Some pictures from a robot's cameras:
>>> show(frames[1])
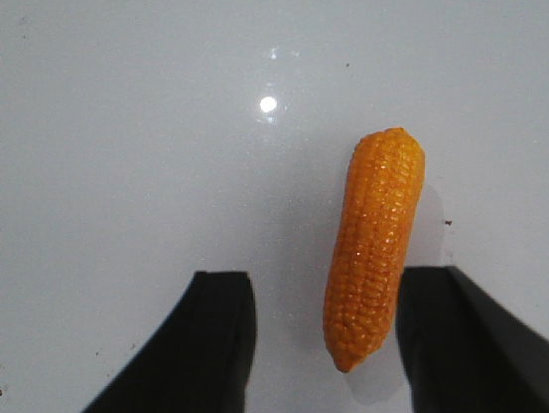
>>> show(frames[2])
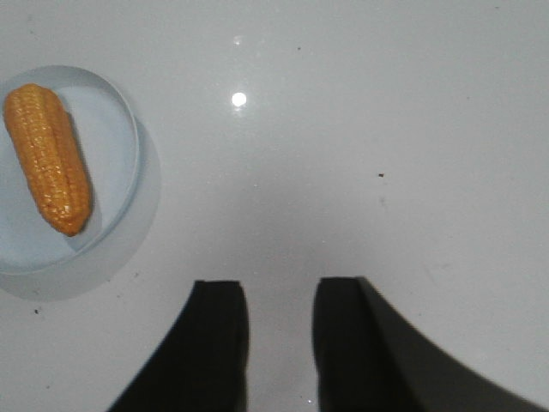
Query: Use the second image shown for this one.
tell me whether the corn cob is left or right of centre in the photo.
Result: left
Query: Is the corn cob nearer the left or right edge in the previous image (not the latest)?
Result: right
